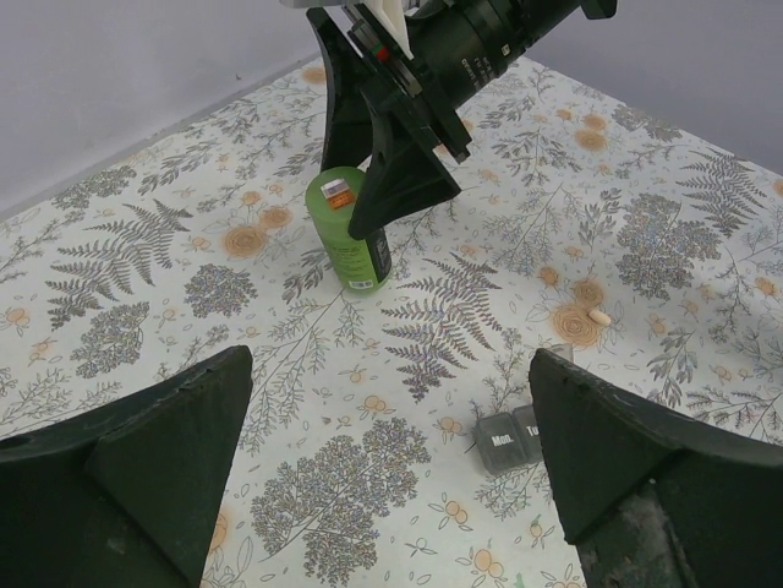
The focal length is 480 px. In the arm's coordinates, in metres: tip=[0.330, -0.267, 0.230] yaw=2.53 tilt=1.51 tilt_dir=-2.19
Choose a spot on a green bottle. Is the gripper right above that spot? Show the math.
Green bottle: at (362, 262)
Where the gripper would land: (368, 519)
Gap right in the image ≈ -0.014 m
Gap up in the image ≈ 0.173 m
Image right, in the arm's axes = (cos(yaw), sin(yaw)) = (cos(2.53), sin(2.53)) = (-0.819, 0.574)
Image up, in the arm's axes = (-sin(yaw), cos(yaw)) = (-0.574, -0.819)
Move = gap right × image right + gap up × image up = -0.014 × (-0.819, 0.574) + 0.173 × (-0.574, -0.819) = (-0.088, -0.150) m
Target = tip + move = (0.330, -0.267) + (-0.088, -0.150) = (0.242, -0.417) m
Distance to move = √((-0.088)² + (-0.150)²) = 0.174 m
Lined up (within 0.02 m)? 0.174 ≥ 0.02, so no
